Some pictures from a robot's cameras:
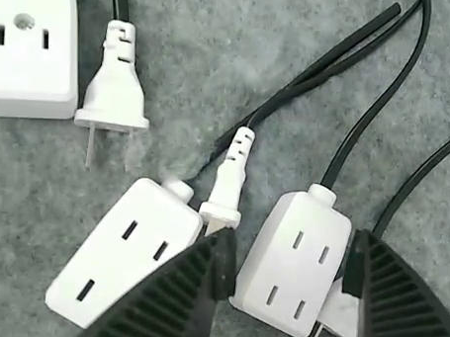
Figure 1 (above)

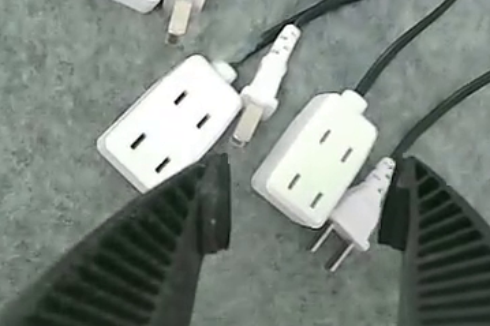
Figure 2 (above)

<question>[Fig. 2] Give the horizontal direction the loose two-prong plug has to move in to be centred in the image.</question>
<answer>left</answer>
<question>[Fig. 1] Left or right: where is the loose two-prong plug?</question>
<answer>left</answer>
